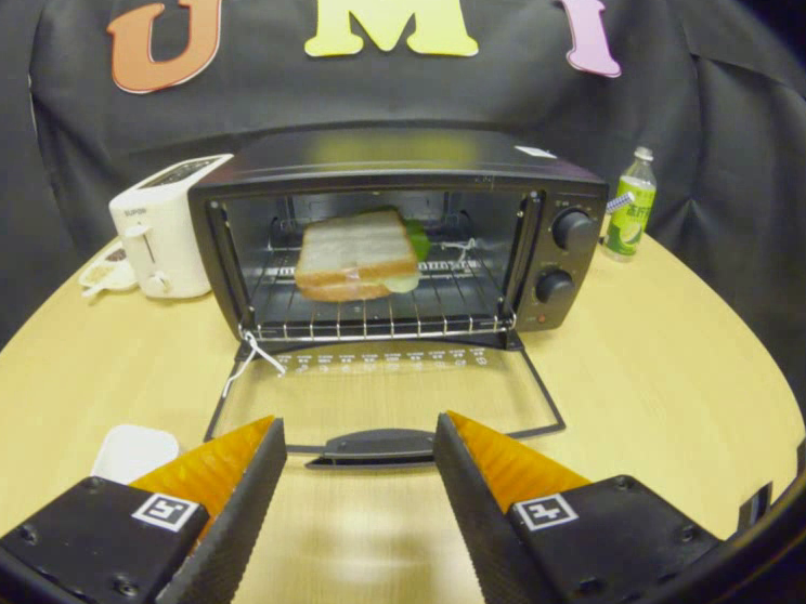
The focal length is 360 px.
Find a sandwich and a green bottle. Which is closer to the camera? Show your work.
Sandwich: pixel (356, 263), depth ≈ 25.8 cm
Green bottle: pixel (636, 182), depth ≈ 35.0 cm
Comparison: 25.8 < 35.0
Closer: sandwich
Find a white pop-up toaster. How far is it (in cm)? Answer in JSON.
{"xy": [150, 211], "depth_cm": 30.7}
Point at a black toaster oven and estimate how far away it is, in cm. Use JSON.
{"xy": [501, 204], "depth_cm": 27.0}
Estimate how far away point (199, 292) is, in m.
0.372
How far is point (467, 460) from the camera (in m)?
0.099
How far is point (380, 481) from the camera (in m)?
0.197
